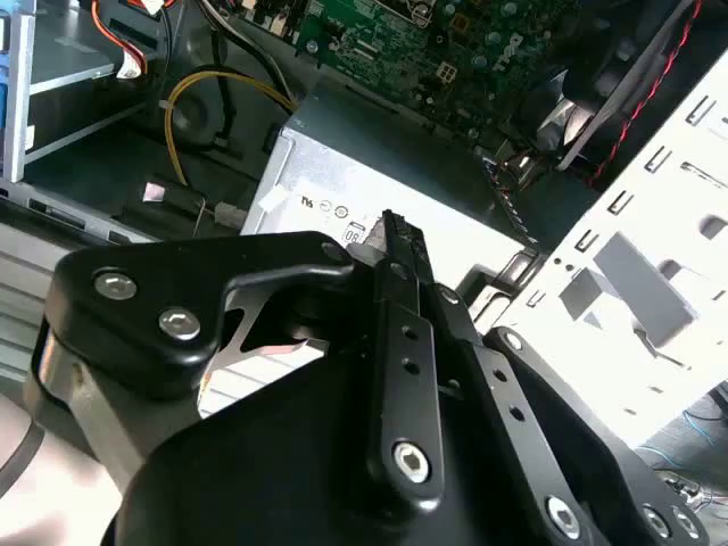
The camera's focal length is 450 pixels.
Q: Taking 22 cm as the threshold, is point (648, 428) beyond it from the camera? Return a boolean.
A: True
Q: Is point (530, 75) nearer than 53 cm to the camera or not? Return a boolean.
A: True
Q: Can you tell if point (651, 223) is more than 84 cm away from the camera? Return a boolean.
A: False
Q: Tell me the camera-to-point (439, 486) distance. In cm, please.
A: 6.4 cm
